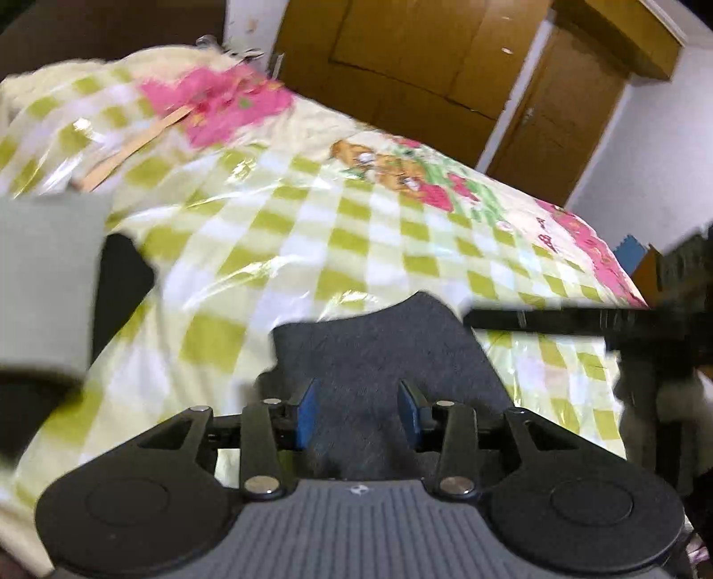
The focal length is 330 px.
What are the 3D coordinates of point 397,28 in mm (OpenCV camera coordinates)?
(261, -1877, 1607)

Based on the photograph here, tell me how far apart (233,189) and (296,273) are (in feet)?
0.690

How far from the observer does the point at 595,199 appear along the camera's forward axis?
93.65 inches

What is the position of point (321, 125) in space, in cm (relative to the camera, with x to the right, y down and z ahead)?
(-11.8, -59.7, 95.3)

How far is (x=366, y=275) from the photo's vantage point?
409 millimetres

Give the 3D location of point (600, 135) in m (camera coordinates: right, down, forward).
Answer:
(2.308, -1.669, 2.201)

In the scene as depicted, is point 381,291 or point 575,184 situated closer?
point 381,291

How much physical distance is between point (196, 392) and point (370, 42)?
93.36 inches

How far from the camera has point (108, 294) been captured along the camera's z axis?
0.243 metres

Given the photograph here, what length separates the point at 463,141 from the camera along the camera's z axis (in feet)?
6.889

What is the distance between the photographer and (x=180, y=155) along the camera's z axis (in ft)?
1.376

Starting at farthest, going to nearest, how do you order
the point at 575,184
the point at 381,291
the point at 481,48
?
1. the point at 575,184
2. the point at 481,48
3. the point at 381,291

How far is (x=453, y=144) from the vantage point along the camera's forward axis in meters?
2.124

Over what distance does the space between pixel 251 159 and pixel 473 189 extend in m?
0.663

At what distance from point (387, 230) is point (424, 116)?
1970mm

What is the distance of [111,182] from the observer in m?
0.327

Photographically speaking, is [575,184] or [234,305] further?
[575,184]

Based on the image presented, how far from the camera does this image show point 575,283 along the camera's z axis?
63.3 cm

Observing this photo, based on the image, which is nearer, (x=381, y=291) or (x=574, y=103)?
(x=381, y=291)

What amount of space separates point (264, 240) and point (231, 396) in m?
0.217

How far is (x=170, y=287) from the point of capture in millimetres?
300

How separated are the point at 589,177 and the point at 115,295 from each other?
3.585 metres

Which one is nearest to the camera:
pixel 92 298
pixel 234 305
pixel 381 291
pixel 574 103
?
pixel 92 298
